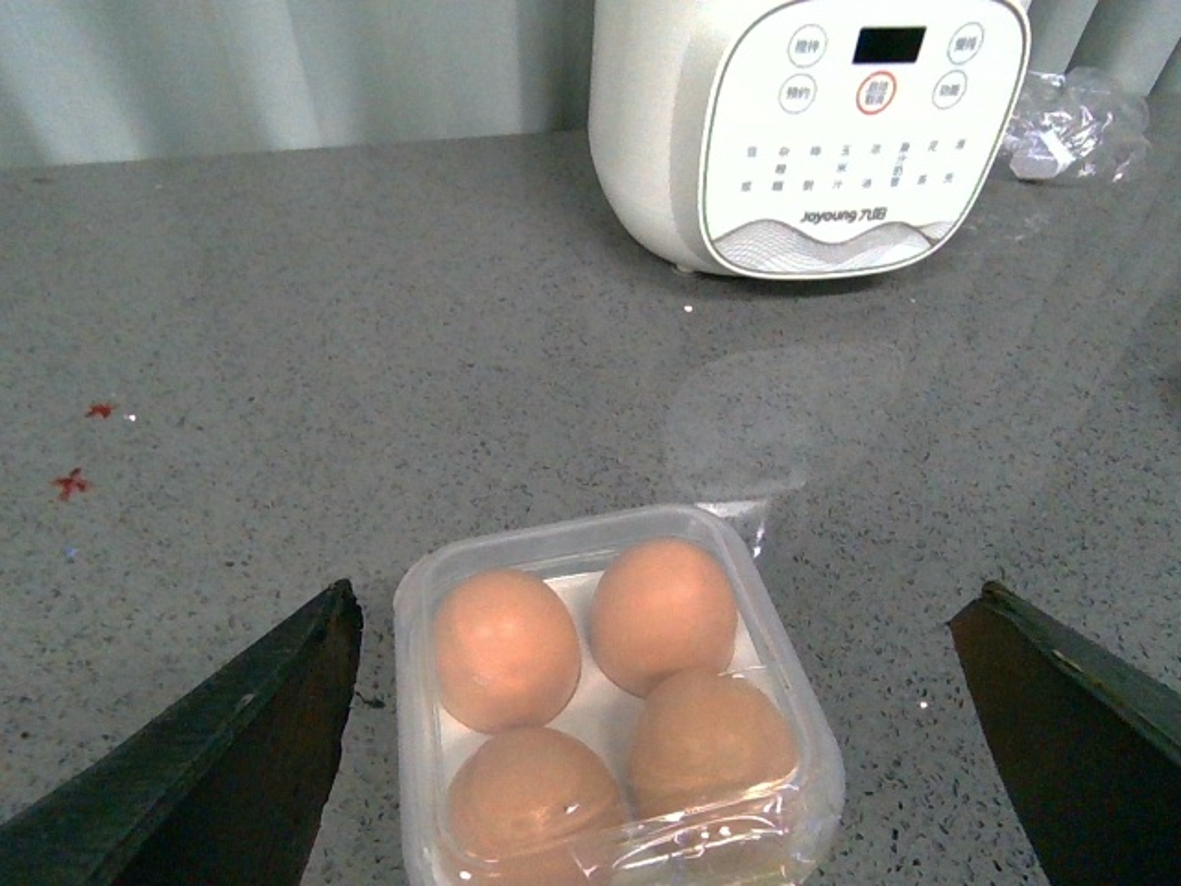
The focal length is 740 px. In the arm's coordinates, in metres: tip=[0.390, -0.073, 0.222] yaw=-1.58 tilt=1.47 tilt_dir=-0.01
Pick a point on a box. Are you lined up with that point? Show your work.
Box: at (788, 820)
Where the gripper would land if lowered vertically: (641, 871)
Offset right in the picture ~ 0.031 m
Offset up in the picture ~ 0.010 m
Picture right, in the arm's axes = (cos(yaw), sin(yaw)) = (cos(-1.58), sin(-1.58)) = (-0.009, -1.000)
Picture up, in the arm's axes = (-sin(yaw), cos(yaw)) = (1.000, -0.009)
Move = offset right * picture right + offset up * picture up = 0.031 * (-0.009, -1.000) + 0.010 * (1.000, -0.009) = (0.010, -0.031) m
Target = tip + move = (0.390, -0.073) + (0.010, -0.031) = (0.400, -0.104) m
Distance to move = sqrt(0.010**2 + (-0.031)**2) = 0.033 m
Lined up (within 0.02 m)? 0.033 >= 0.02, so no
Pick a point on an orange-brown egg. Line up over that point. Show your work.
Orange-brown egg: at (536, 789)
Where the gripper would land if lowered vertically: (641, 871)
Offset right in the picture ~ -0.022 m
Offset up in the picture ~ 0.013 m
Picture right, in the arm's axes = (cos(yaw), sin(yaw)) = (cos(-1.58), sin(-1.58)) = (-0.009, -1.000)
Picture up, in the arm's axes = (-sin(yaw), cos(yaw)) = (1.000, -0.009)
Move = offset right * picture right + offset up * picture up = -0.022 * (-0.009, -1.000) + 0.013 * (1.000, -0.009) = (0.013, 0.022) m
Target = tip + move = (0.390, -0.073) + (0.013, 0.022) = (0.403, -0.051) m
Distance to move = sqrt(0.013**2 + 0.022**2) = 0.026 m
Already lined up (within 0.02 m)? 0.026 >= 0.02, so no
